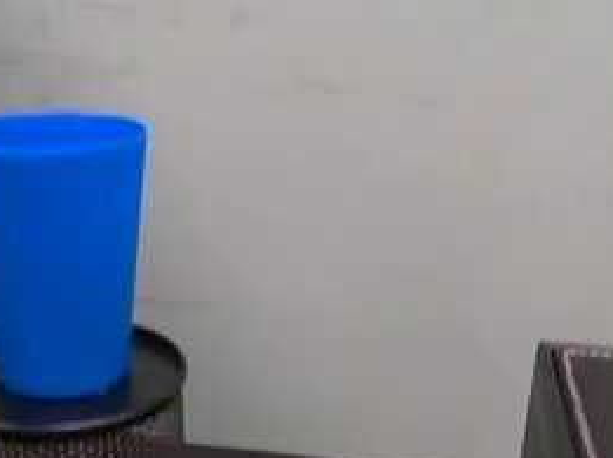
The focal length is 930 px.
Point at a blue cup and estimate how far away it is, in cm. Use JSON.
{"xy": [45, 184], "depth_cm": 26.2}
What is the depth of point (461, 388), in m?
0.763
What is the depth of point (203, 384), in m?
0.795
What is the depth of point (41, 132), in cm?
30.5
